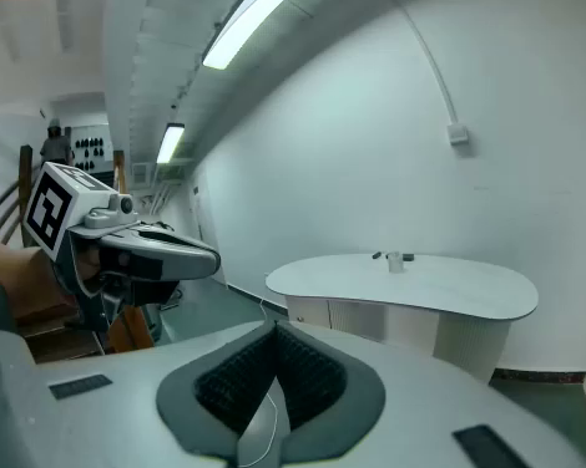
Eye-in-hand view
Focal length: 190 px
I'd like the distance from the camera to the spot at (203, 140). [m] Use a full sentence.
Answer:
From where the picture was taken, the spot at (203, 140) is about 2.51 m away.
What's the range from the camera to the spot at (434, 98)? [m] Use a full sentence.
Answer:
The distance between the lens and the spot at (434, 98) is 0.70 m.
Along the camera's viewing axis, how much farther is the spot at (145, 110) than the spot at (373, 196)? [m] Use a full sentence.
Answer:
Measured from the camera, the spot at (145, 110) sits behind the spot at (373, 196) by 0.47 m.
Any idea how far the spot at (373, 196) is from the spot at (203, 140)? [m] Use a full sentence.
Answer:
The actual distance between the spot at (373, 196) and the spot at (203, 140) is close to 2.63 m.
